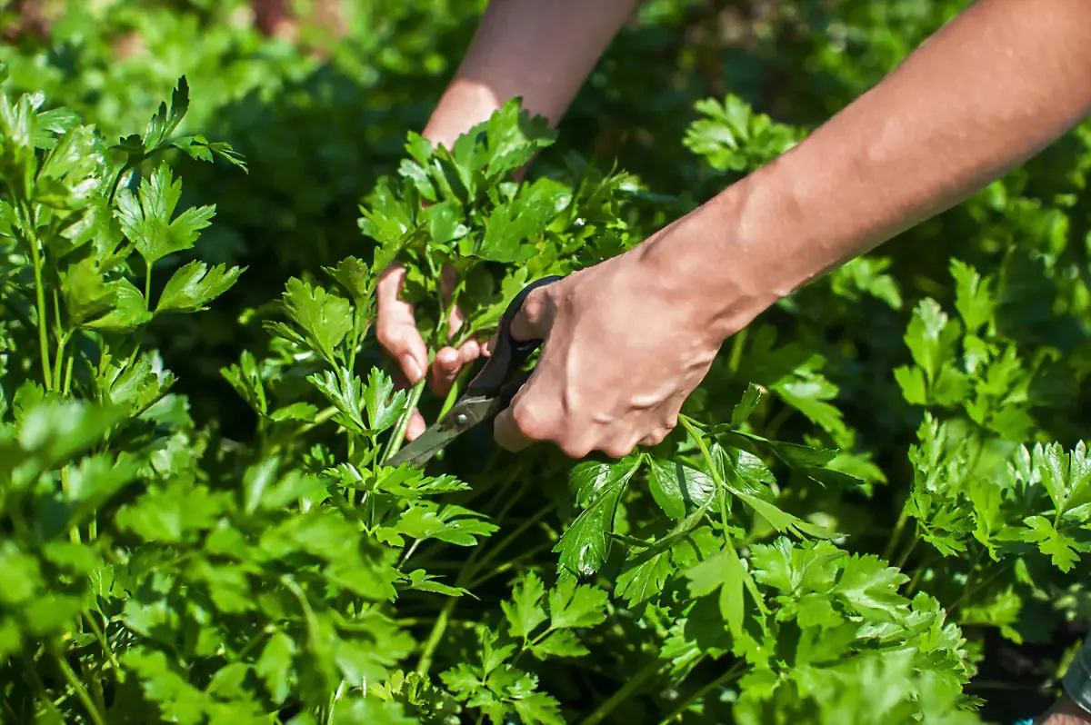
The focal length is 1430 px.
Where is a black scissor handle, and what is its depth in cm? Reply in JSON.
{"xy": [507, 351], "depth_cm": 63.8}
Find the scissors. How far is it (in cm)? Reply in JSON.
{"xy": [479, 389], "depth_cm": 64.4}
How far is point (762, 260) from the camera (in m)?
0.559
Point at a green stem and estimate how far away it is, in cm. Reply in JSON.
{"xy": [42, 314], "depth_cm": 59.0}
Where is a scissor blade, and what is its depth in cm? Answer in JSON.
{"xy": [444, 431], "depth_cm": 64.6}
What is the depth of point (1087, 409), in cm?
84.2
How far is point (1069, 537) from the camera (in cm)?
63.2
